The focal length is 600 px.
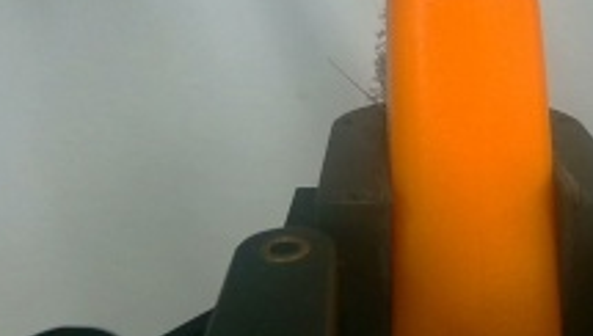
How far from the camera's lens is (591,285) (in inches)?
2.75

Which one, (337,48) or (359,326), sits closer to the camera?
(359,326)

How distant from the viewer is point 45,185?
0.725 ft

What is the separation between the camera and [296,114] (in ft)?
0.691

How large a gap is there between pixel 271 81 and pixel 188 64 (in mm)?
31

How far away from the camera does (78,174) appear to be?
0.721ft

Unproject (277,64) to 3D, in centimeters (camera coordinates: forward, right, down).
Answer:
(21.7, -0.6, -3.7)

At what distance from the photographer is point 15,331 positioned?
0.686ft

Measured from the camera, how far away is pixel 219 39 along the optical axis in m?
0.224

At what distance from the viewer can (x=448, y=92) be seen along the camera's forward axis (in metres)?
0.068

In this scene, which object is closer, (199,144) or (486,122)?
(486,122)

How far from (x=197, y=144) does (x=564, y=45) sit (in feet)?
0.435

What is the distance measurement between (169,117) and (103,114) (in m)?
0.024

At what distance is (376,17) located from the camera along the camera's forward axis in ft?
0.704

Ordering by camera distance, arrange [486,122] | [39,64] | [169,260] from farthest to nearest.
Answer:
1. [39,64]
2. [169,260]
3. [486,122]

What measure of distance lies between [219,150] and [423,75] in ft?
0.489

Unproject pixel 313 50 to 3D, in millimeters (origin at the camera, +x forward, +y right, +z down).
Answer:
(216, 7, -42)

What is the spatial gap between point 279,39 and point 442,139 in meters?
0.160

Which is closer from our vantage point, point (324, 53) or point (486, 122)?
point (486, 122)

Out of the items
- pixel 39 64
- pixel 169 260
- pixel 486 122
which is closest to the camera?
pixel 486 122

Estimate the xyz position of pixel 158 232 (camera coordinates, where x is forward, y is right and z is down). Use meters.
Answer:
(0.209, -0.044, 0.021)

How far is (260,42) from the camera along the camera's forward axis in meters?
0.220
